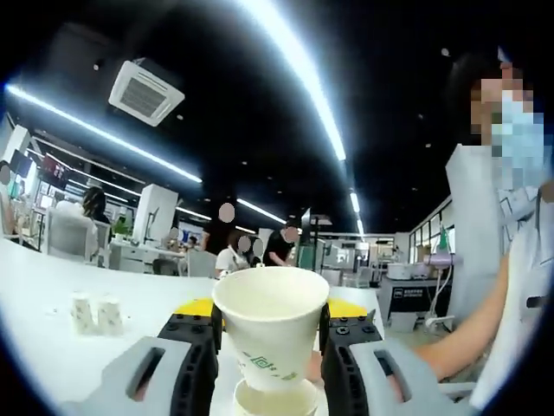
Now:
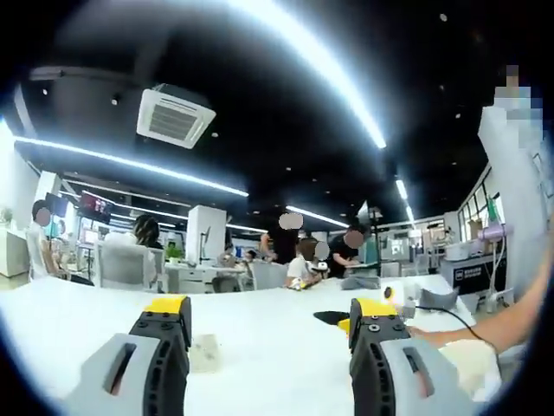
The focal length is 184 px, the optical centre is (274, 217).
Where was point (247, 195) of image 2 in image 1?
[200, 181]
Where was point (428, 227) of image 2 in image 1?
[376, 242]
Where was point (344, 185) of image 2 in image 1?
[297, 189]
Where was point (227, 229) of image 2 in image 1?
[176, 212]
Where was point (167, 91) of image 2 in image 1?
[145, 66]
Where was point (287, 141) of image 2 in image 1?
[248, 136]
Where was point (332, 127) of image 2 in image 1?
[295, 131]
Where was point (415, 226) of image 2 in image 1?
[364, 239]
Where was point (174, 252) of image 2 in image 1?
[121, 228]
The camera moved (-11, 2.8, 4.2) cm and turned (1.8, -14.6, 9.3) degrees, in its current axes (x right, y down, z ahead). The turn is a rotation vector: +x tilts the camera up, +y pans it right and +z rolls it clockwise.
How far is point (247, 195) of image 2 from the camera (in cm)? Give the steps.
Same point in image 1: (200, 181)
Lens distortion: small
Without the rotation = (200, 181) rotated by (-1.8, 14.6, -9.3) degrees = (246, 197)
Parallax in y = 197 - 195 = 2 px, too small to triangulate
Depth by eye ≈ 468.0 cm
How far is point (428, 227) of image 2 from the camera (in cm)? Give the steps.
Same point in image 1: (376, 242)
Lens distortion: too large to triangulate
Depth by eye ≈ 437.5 cm
